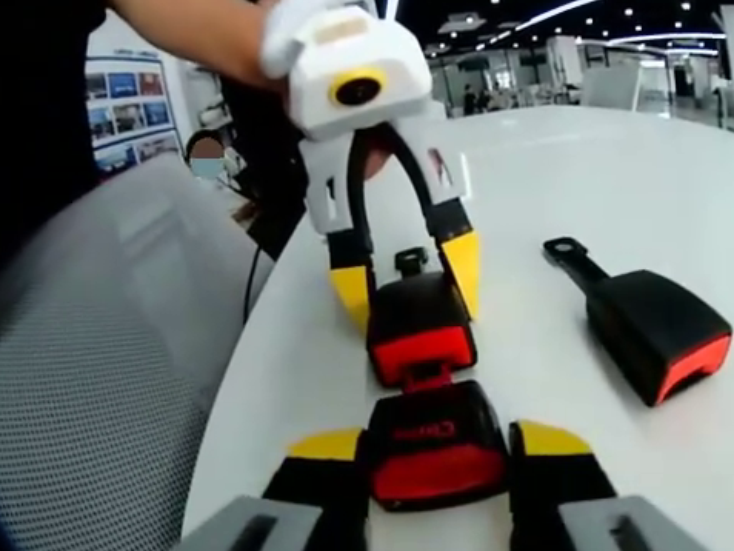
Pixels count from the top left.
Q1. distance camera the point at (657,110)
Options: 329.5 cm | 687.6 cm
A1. 329.5 cm

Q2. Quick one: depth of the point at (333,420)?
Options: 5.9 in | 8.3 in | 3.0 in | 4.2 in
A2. 5.9 in

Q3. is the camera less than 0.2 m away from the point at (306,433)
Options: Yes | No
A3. Yes

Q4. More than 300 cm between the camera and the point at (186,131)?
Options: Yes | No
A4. No

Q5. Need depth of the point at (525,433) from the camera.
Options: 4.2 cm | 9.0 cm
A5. 9.0 cm

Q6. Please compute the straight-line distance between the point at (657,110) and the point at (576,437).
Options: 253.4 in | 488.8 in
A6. 253.4 in

